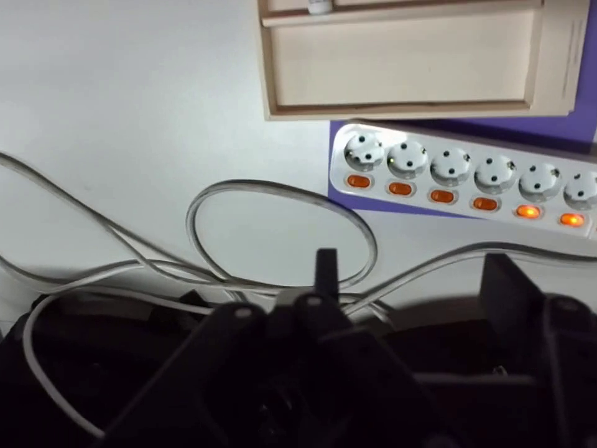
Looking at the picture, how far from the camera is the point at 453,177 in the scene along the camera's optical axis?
1.454 feet

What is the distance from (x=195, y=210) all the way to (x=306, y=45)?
0.729 feet

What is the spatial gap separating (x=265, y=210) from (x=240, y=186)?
3.9 centimetres

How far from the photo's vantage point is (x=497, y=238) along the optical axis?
0.48 metres

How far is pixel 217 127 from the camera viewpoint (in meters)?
0.49

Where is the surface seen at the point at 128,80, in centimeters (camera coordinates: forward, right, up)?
(48.5, -17.4, 14.8)

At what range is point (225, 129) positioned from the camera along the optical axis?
0.49m

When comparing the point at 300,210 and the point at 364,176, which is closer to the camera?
the point at 364,176

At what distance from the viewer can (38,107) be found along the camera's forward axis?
517 millimetres

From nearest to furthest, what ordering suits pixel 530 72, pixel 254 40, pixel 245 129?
pixel 530 72 → pixel 254 40 → pixel 245 129

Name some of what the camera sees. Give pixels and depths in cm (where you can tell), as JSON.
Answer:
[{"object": "wooden tray", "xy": [555, 68], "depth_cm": 39.1}, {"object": "extension cable", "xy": [502, 186]}, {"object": "adjacent small switch", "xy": [571, 219], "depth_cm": 42.4}]

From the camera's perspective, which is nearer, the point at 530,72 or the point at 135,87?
the point at 530,72

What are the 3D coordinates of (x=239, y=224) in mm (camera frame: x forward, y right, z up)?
(532, -68, -1)

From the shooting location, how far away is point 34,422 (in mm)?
480

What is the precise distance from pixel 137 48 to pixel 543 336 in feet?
1.54

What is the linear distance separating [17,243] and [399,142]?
19.38 inches

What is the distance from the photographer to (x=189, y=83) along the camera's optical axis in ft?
1.55

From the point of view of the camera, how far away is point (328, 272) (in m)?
0.15
